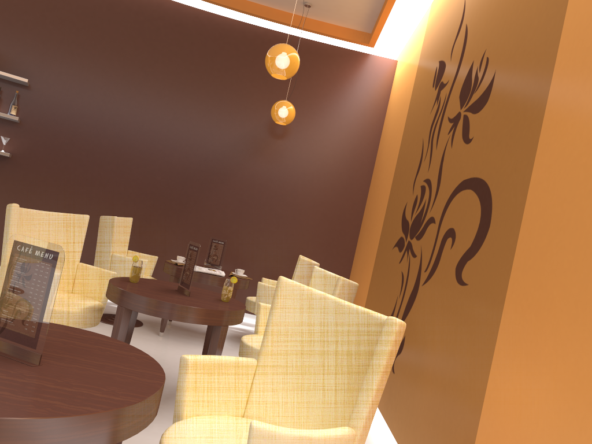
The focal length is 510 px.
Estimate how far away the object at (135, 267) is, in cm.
328.4
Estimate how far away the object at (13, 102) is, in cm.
589.4
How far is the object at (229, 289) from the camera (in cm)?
335.7
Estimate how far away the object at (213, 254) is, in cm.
524.3
